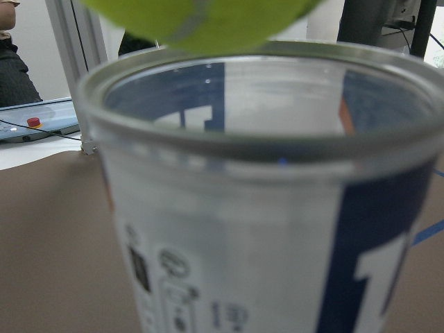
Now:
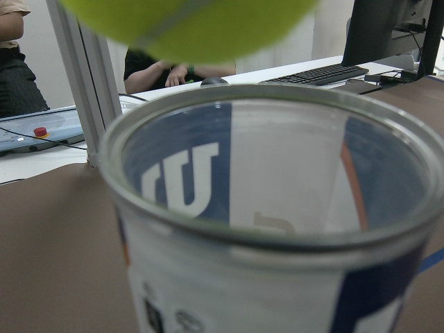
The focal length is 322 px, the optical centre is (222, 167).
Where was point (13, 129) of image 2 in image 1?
[6, 119]
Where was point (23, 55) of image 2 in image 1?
[16, 47]
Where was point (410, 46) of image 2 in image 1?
[399, 43]
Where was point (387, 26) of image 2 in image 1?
[377, 23]
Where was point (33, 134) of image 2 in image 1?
[26, 124]
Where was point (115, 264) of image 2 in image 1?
[108, 245]
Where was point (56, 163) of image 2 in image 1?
[49, 153]
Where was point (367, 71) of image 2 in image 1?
hidden
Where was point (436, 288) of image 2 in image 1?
[413, 267]
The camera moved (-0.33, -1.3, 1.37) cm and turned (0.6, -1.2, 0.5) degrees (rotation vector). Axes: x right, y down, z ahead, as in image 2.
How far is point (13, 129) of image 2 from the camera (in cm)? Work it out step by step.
Same point in image 1: (6, 119)
Lens distortion: small
Without the rotation = (6, 119) rotated by (-0.6, 1.2, -0.5) degrees = (16, 125)
Shift in y = 125 - 129 = -4 px, too small to triangulate
Depth: about 87.5 cm
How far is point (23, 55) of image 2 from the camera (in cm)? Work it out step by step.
Same point in image 1: (16, 47)
Lens distortion: small
Without the rotation = (16, 47) rotated by (-0.6, 1.2, -0.5) degrees = (25, 54)
Shift in x = 25 - 23 = 2 px, too small to triangulate
Depth: about 139.7 cm
